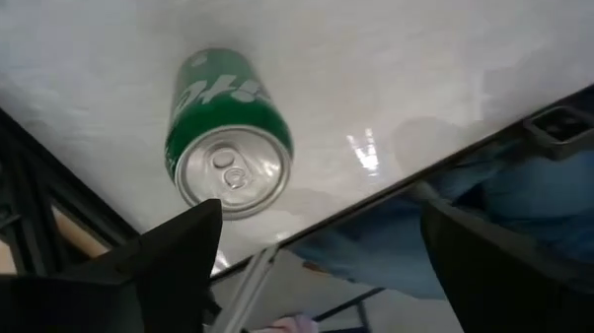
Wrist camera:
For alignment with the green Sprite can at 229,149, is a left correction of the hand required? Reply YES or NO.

YES

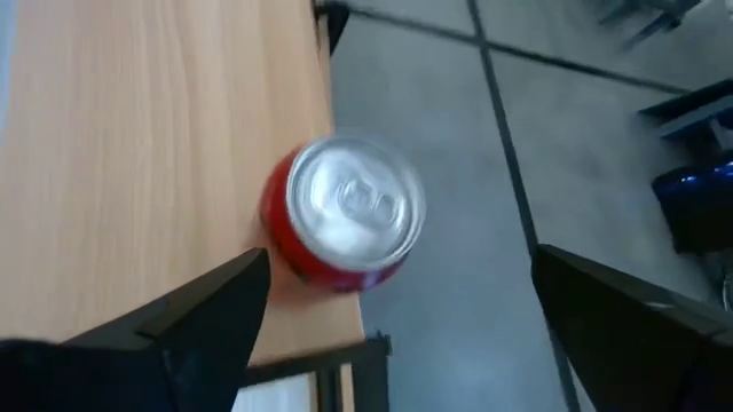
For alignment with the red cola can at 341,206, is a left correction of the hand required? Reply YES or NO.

YES

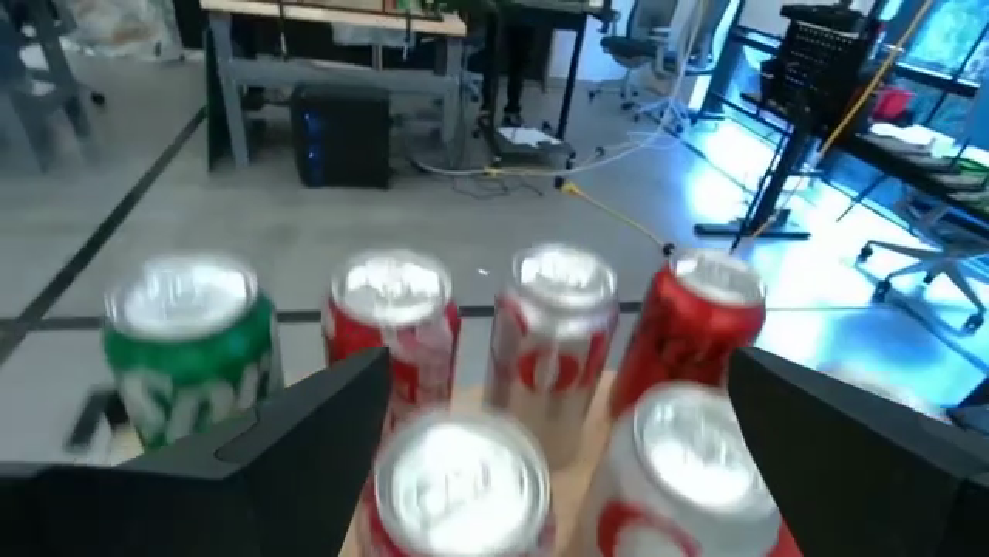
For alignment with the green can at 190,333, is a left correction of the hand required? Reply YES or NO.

YES

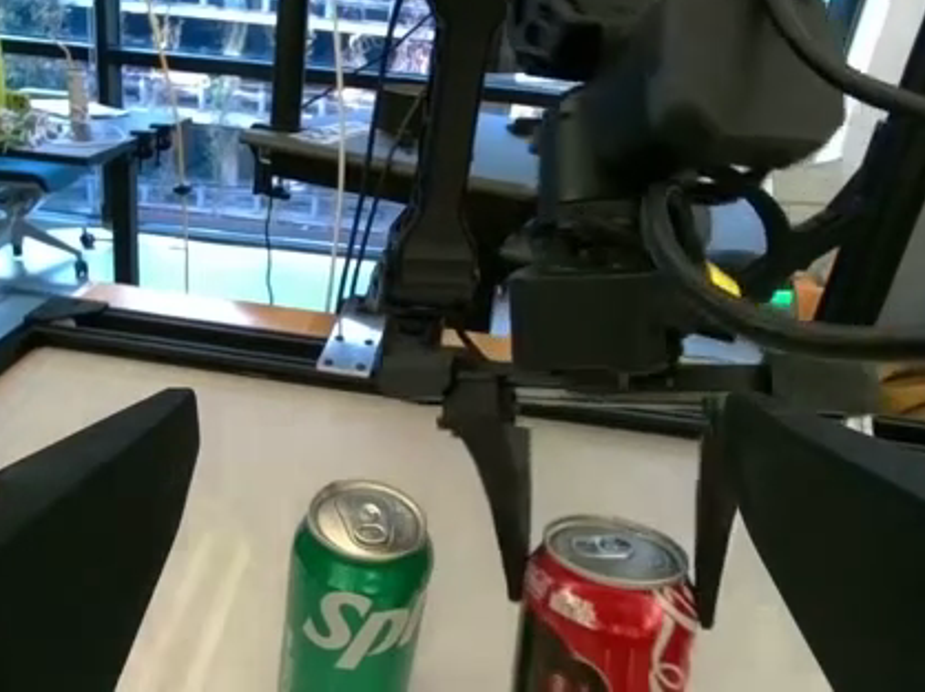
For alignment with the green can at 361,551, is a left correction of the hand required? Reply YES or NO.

YES

